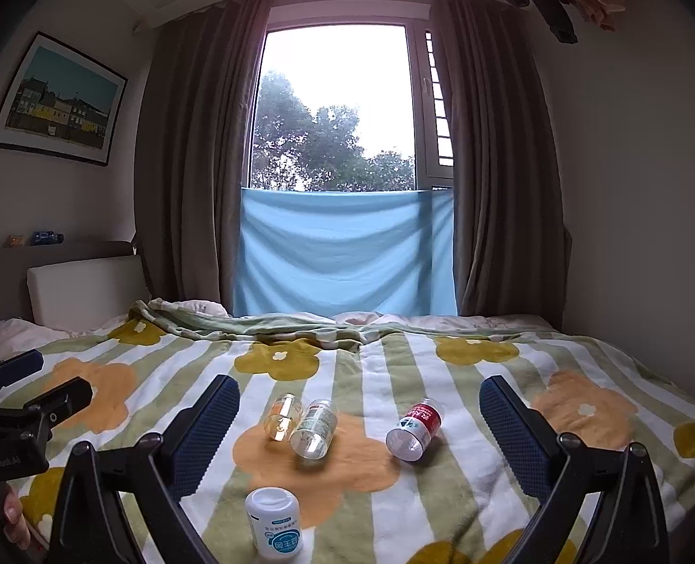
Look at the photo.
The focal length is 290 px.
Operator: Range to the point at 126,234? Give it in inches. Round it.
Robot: The point at 126,234 sits about 45 in away.
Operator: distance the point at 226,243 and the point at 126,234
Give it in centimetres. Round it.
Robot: Looks like 59 cm.
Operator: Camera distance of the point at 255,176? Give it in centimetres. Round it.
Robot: 135 cm from the camera.
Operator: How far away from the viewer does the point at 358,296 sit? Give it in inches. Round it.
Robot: About 55 in from the camera.
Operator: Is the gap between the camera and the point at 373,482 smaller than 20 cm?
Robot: No
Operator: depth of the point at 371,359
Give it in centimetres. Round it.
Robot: The point at 371,359 sits about 77 cm away.
